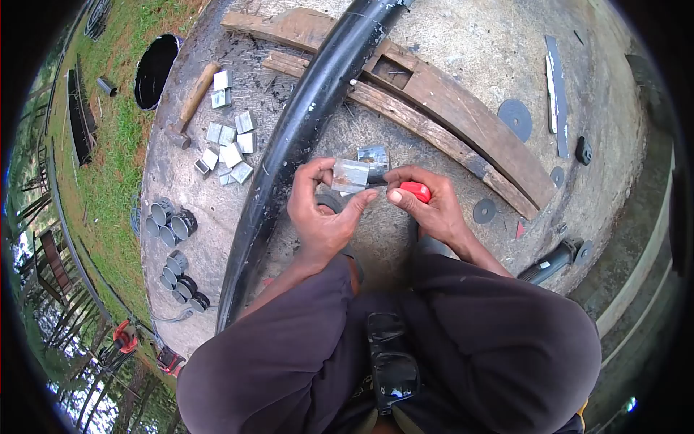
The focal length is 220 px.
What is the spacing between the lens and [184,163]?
1.376 feet

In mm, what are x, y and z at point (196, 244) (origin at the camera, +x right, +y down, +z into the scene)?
(-426, 70, 522)

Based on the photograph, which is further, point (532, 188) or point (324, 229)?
point (532, 188)

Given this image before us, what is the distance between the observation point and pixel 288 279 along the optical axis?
11.75 inches

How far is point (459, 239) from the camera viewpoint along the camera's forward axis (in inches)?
10.40

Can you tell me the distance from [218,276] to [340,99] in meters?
0.577

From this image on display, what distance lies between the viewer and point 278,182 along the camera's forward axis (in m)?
0.313

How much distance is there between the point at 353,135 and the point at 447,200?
0.222 meters

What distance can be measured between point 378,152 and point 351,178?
0.114 m

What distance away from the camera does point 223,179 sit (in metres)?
0.420

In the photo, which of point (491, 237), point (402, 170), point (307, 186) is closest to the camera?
point (307, 186)

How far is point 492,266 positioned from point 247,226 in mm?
392

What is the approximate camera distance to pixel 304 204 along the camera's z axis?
24.3 centimetres

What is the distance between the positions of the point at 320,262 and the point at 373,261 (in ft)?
0.801

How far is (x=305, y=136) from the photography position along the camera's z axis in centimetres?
28.3

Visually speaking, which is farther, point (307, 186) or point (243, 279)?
point (243, 279)

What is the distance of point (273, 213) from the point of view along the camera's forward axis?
34.4cm

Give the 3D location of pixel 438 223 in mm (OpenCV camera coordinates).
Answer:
(110, 5, 253)

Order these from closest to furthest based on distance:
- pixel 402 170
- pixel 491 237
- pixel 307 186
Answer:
1. pixel 307 186
2. pixel 402 170
3. pixel 491 237

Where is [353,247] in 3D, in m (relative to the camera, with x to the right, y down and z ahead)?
(0.015, 0.062, 0.492)

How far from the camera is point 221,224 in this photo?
19.32 inches

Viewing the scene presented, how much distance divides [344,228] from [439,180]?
0.428ft
